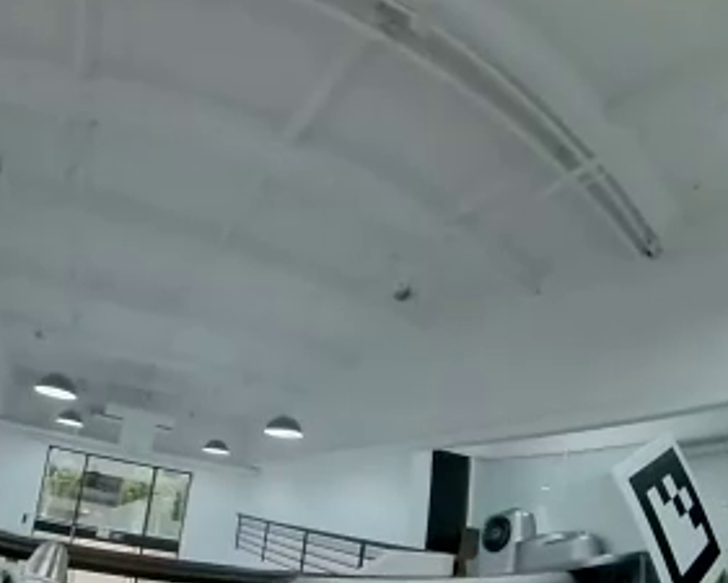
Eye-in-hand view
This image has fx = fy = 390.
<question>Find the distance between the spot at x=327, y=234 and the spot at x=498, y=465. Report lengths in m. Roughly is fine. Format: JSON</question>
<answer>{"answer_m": 3.8}</answer>
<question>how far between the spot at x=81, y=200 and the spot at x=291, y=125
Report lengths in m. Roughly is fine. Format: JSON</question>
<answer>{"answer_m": 1.9}</answer>
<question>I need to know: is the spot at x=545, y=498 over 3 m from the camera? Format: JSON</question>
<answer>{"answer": true}</answer>
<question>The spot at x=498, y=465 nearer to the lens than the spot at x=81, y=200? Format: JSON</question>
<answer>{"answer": false}</answer>
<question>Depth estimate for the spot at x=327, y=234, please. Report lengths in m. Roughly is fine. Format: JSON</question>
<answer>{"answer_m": 3.7}</answer>
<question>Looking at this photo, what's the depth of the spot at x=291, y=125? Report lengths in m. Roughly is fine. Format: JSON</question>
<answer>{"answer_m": 2.7}</answer>
